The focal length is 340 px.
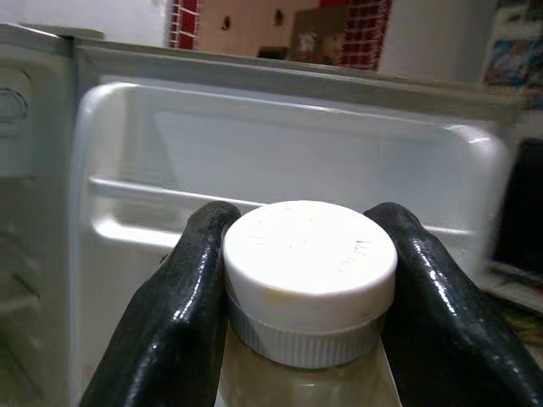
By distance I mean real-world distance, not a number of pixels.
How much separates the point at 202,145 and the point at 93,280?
0.155 metres

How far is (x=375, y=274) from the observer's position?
0.209ft

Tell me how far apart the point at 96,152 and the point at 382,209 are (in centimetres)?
26.4

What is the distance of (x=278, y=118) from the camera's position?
1.032 ft

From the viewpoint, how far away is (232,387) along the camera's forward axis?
3.10 inches

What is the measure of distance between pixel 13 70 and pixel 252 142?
283mm

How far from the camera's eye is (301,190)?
323 millimetres

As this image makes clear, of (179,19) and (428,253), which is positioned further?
(179,19)

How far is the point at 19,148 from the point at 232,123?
0.894 feet

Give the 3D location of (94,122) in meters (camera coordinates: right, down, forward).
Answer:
(-0.144, -0.062, 0.280)

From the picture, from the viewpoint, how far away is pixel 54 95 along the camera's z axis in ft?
1.201

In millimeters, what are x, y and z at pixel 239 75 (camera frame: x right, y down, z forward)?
(-30, -113, 317)

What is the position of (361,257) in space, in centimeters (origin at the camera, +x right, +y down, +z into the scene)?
(1.8, 1.1, 6.8)

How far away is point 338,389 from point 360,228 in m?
0.034

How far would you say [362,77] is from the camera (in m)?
0.309

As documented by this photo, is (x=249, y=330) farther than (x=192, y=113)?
No

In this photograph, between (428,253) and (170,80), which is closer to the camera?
(428,253)

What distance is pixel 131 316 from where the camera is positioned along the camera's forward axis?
0.197 ft

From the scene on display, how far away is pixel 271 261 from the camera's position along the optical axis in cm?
6.7

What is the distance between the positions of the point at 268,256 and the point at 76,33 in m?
0.374

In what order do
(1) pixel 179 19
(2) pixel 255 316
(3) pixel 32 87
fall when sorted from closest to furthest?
(2) pixel 255 316 → (3) pixel 32 87 → (1) pixel 179 19

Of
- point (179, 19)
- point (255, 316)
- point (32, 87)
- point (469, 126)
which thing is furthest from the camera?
point (179, 19)

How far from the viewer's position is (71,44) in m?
0.348
